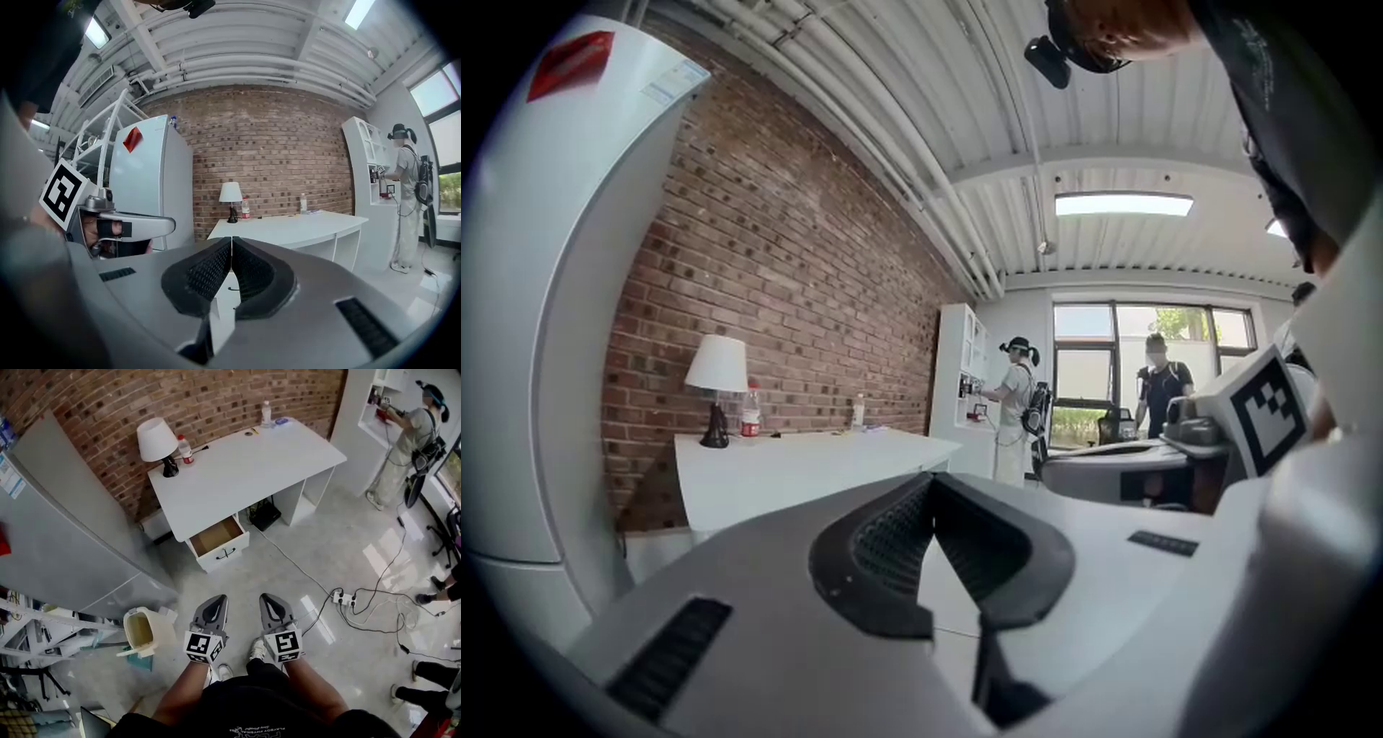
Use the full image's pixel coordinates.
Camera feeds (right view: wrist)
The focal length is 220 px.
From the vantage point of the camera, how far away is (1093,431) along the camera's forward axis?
8.276ft

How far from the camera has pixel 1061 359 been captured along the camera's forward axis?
2884 millimetres

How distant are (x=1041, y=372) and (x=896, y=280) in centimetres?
222.2

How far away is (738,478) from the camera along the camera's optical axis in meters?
0.391

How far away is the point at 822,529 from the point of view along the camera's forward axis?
0.053m

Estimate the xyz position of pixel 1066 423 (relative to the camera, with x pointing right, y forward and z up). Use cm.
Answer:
(200.1, 272.6, -79.6)

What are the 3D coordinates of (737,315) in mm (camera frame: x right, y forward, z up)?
(-753, 696, 214)

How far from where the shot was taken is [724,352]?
1.718 ft

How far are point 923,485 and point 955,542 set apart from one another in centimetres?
3.1

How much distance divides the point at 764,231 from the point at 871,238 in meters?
0.747

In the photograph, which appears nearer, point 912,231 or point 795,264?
point 795,264

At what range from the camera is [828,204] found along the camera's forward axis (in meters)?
1.007

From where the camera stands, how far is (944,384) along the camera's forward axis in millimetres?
1958

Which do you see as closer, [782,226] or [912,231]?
[782,226]

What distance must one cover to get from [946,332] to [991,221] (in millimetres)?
1357

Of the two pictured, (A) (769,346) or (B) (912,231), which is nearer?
(A) (769,346)

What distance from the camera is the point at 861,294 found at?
1.287 m
